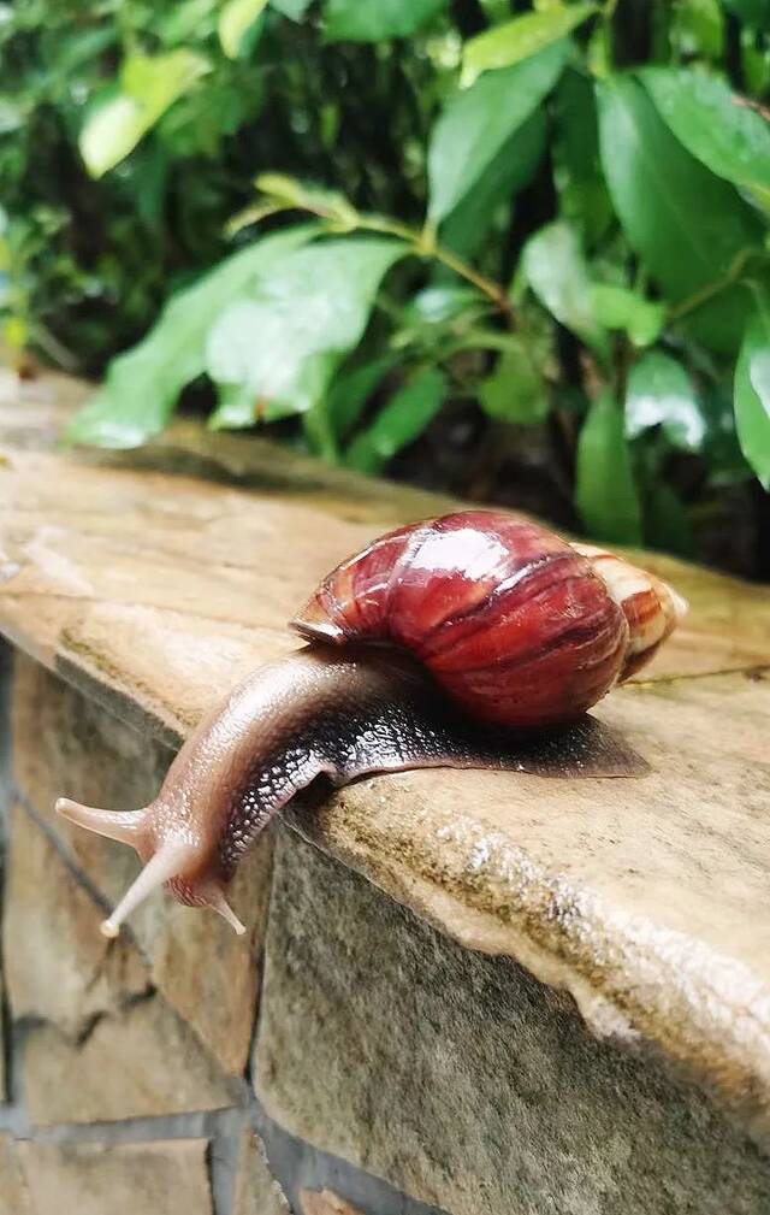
> In the real world, how wide is the brown striped shell at <497, 613> in cm? No need to be exact.
4 centimeters.
> Quick question, how long is the green leaf at <675, 212> in cm? No need to be exact.
8 centimeters.
> hey which is further back, the brown striped shell at <497, 613> or the green leaf at <675, 212>
The green leaf.
